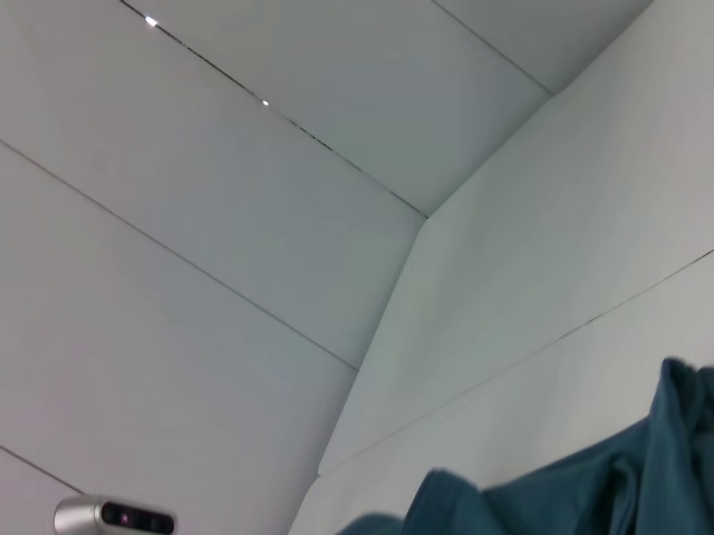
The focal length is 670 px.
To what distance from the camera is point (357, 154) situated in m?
1.32

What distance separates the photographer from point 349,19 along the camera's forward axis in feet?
3.62

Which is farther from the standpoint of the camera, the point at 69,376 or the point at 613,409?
the point at 69,376

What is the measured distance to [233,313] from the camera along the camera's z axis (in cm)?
111.8

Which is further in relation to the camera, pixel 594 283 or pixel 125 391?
pixel 125 391

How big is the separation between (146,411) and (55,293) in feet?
0.73

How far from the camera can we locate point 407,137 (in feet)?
4.11

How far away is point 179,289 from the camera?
109.4 centimetres

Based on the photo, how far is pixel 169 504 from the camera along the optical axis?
37.41 inches

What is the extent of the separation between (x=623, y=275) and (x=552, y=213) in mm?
245

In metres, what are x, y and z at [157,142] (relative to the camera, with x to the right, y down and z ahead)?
(-0.360, -0.225, 1.189)

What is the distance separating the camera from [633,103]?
0.79m

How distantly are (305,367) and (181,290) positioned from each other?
9.42 inches

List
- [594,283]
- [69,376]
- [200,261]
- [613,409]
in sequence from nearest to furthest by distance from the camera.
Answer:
[613,409] → [594,283] → [69,376] → [200,261]

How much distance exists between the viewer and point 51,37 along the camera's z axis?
3.851 feet

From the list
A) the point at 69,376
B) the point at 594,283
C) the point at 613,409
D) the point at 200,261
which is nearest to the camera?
the point at 613,409

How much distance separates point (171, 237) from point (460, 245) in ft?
1.56

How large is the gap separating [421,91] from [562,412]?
77.2 cm

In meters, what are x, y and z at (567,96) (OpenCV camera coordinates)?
(0.313, -0.268, 1.044)

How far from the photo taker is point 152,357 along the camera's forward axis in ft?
3.37

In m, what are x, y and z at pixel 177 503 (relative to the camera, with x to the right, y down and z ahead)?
(-0.261, 0.328, 0.958)

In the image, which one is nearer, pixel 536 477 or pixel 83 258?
pixel 536 477

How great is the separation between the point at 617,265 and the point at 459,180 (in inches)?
28.75
